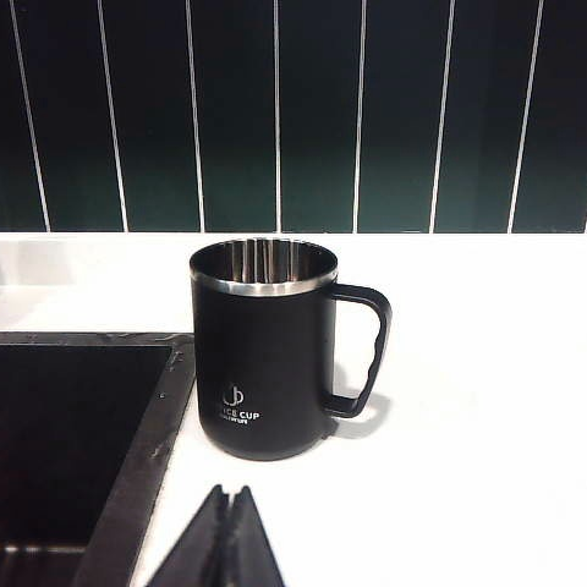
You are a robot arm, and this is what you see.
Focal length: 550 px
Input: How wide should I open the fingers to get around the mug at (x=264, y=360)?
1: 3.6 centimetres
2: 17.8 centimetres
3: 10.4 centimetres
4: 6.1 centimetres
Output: 3: 10.4 centimetres
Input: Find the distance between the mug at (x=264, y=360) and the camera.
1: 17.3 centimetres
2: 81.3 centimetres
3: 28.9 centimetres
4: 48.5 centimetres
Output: 3: 28.9 centimetres
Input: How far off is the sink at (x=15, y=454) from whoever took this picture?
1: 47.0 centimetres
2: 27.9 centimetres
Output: 1: 47.0 centimetres
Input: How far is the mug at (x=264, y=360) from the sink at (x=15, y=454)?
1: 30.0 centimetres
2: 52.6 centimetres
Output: 1: 30.0 centimetres
